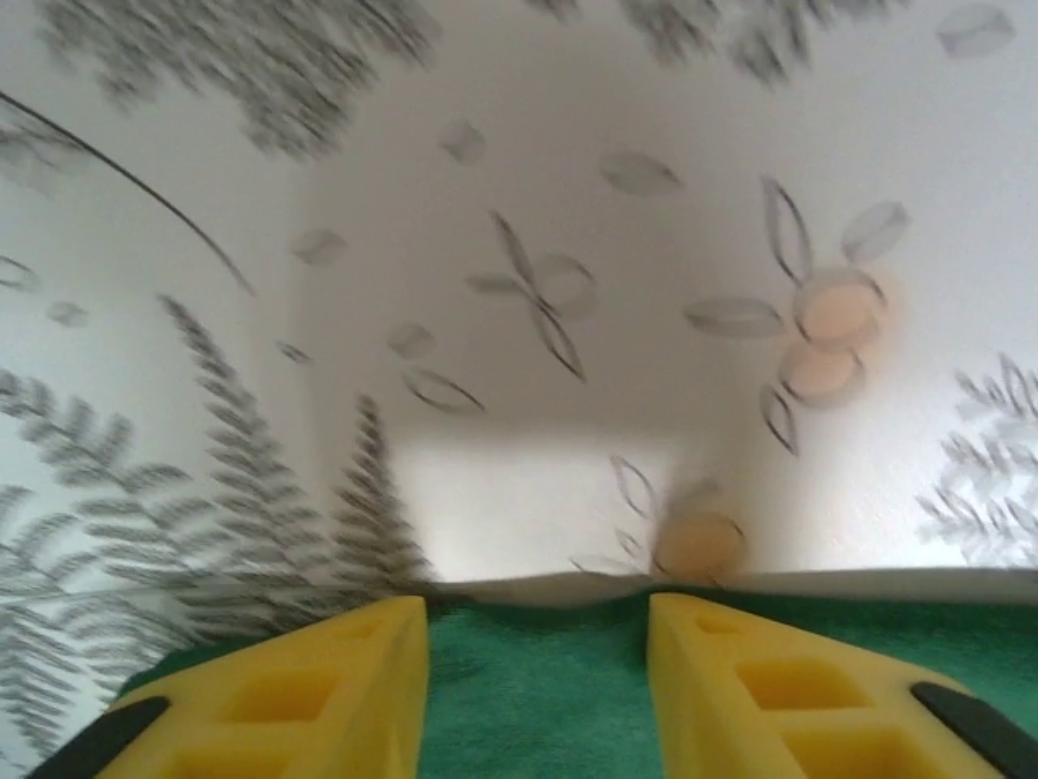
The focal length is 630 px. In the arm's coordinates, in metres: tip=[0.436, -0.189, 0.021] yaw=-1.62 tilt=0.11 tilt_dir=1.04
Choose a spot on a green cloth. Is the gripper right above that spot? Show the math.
Green cloth: pixel (539, 690)
Going straight down, the gripper lands at: (537, 613)
Gap right in the picture ≈ 0.001 m
Gap up in the picture ≈ -0.013 m
Picture right, in the arm's axes = (cos(yaw), sin(yaw)) = (cos(-1.62), sin(-1.62)) = (-0.049, -0.999)
Picture up, in the arm's axes = (-sin(yaw), cos(yaw)) = (0.999, -0.049)
Move = gap right × picture right + gap up × picture up = 0.001 × (-0.049, -0.999) + (-0.013) × (0.999, -0.049) = (-0.013, 0.000) m
Target = tip + move = (0.436, -0.189) + (-0.013, 0.000) = (0.423, -0.189) m
Length of the move = √((-0.013)² + 0.000²) = 0.013 m
Lined up (within 0.02 m)? 0.013 < 0.02, so yes
